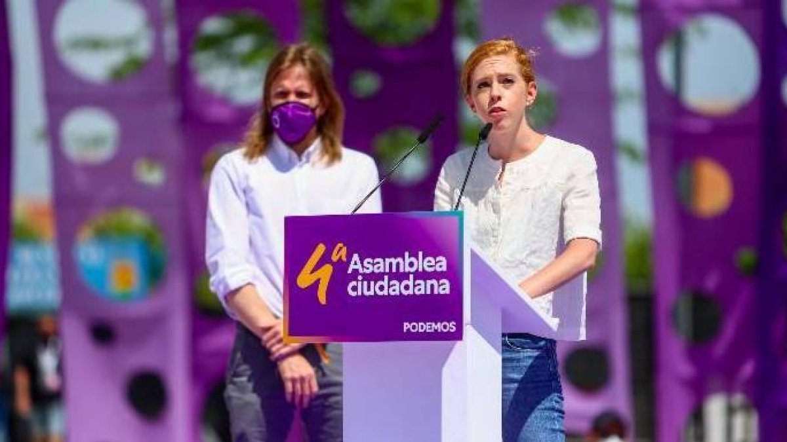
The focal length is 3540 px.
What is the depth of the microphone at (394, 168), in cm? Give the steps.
Edge pixels: (442, 115), (355, 213)
Physical span across the view ≈ 32.7 cm
Span in pixels = √((442 - 355)² + (213 - 115)²) = 131 px
Depth = focal length × physical span / span in pixels = 3540 × 32.7 / 131 = 883.6 cm
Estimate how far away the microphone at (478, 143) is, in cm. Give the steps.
Edge pixels: (488, 122), (453, 209)
Physical span across the view ≈ 23.1 cm
Span in pixels = √((488 - 453)² + (209 - 122)²) = 94 px
Depth = focal length × physical span / span in pixels = 3540 × 23.1 / 94 = 869.9 cm
